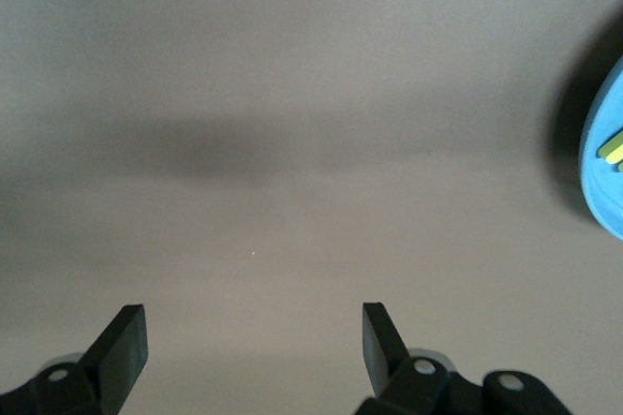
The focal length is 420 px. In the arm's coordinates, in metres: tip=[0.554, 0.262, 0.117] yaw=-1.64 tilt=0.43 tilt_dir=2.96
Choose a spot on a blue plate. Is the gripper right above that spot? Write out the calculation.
Blue plate: at (599, 177)
Spot straight below the gripper: (271, 159)
Error right in the picture ~ 0.203 m
Error up in the picture ~ -0.006 m
Picture right, in the arm's axes = (cos(yaw), sin(yaw)) = (cos(-1.64), sin(-1.64)) = (-0.069, -0.998)
Picture up, in the arm's axes = (-sin(yaw), cos(yaw)) = (0.998, -0.069)
Move = error right * picture right + error up * picture up = 0.203 * (-0.069, -0.998) + (-0.006) * (0.998, -0.069) = (-0.020, -0.202) m
New position = tip + move = (0.554, 0.262) + (-0.020, -0.202) = (0.534, 0.060) m
Length of the move = sqrt((-0.020)**2 + (-0.202)**2) = 0.203 m
Lined up (within 0.02 m)? 0.203 >= 0.02, so no
